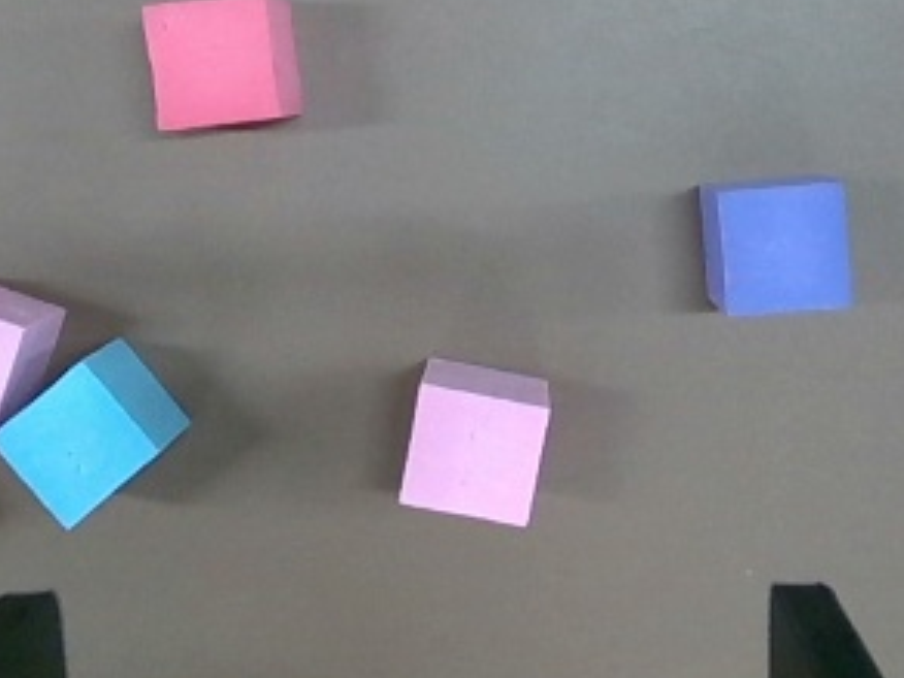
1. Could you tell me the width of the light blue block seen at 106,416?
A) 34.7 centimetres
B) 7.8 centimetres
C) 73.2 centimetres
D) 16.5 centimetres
B)
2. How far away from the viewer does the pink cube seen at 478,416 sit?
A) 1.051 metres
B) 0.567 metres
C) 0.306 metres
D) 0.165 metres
B)
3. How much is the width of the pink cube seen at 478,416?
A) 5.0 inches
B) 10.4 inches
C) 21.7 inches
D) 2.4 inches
D)
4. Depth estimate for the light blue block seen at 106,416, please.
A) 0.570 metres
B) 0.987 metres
A)
